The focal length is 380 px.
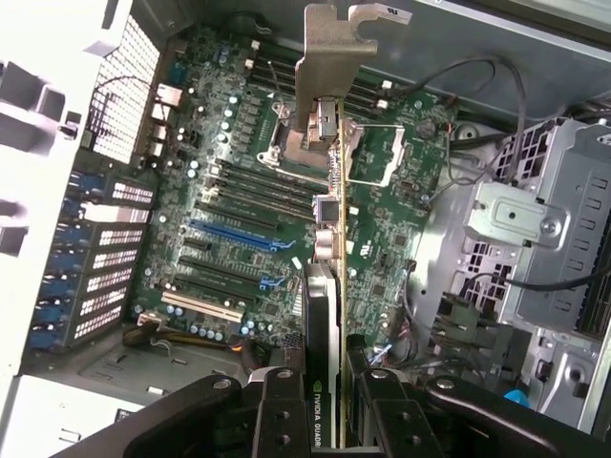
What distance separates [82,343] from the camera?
32.4cm

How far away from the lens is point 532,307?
13.19 inches

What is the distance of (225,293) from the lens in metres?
0.402

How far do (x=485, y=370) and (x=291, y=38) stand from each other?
0.375 m

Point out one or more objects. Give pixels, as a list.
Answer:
- bracket (329,56)
- gpu (329,239)

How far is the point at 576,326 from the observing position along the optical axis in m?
0.343

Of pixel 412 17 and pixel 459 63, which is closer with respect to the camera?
pixel 412 17

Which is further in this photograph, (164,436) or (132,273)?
(132,273)

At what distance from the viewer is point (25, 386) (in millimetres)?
259

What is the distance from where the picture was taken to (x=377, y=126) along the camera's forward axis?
0.397 metres

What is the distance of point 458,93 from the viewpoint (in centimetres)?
39.3

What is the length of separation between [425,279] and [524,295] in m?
0.111

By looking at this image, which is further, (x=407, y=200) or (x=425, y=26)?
(x=407, y=200)

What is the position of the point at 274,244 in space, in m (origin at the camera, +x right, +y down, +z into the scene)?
(-0.032, 0.012, 0.399)

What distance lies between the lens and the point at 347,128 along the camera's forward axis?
15.82 inches

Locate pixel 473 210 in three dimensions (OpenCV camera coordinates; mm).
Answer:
(149, -21, 331)

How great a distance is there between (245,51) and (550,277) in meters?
0.375

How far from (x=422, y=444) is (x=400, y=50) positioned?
350 millimetres
